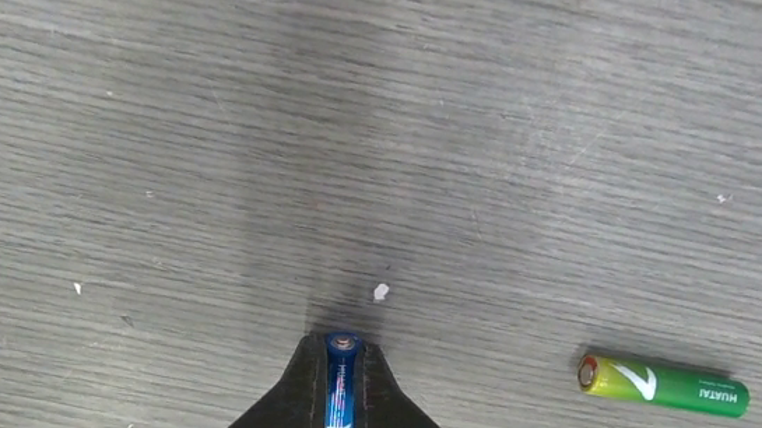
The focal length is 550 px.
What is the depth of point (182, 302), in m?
0.145
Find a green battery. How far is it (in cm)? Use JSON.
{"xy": [610, 378], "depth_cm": 14.0}
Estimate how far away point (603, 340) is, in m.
0.145
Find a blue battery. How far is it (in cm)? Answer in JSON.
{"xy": [343, 344], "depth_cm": 14.2}
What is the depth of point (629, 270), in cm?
13.4
